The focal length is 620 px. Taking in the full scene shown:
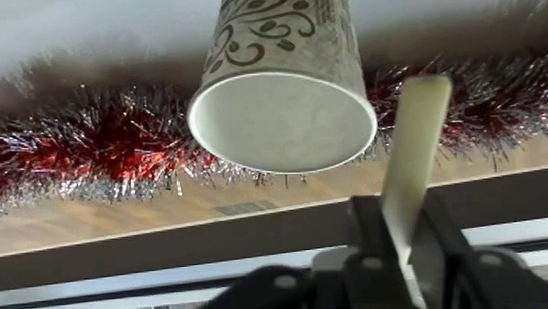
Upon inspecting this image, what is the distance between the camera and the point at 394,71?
0.428 metres

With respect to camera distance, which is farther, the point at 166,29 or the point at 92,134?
the point at 92,134

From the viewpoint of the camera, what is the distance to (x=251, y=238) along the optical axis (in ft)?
2.002

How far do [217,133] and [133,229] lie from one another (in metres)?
0.425

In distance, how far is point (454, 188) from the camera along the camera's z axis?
0.541m

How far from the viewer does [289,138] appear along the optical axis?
12.60 inches

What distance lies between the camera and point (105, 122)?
464mm

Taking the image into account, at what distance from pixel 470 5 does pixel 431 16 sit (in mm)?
24

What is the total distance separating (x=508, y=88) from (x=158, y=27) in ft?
0.766

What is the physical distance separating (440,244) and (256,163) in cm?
18.9

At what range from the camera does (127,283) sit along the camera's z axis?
0.695 m

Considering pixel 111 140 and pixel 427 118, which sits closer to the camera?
pixel 427 118

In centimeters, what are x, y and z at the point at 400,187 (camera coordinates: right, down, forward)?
(3.2, 0.8, 15.5)

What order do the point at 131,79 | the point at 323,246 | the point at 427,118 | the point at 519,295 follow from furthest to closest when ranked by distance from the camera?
the point at 323,246, the point at 131,79, the point at 427,118, the point at 519,295

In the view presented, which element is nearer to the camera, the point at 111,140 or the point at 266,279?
the point at 266,279

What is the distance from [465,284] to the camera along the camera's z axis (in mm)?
123

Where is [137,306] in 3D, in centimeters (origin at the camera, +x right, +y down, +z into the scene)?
(-16.6, 18.6, 75.4)

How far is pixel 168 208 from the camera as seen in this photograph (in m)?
0.648

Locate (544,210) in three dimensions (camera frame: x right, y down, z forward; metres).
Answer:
(0.223, 0.046, 0.504)

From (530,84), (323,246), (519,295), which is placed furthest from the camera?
(323,246)

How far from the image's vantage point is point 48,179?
49.6 cm

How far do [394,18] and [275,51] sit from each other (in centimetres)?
15.5

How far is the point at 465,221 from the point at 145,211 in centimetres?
33.2
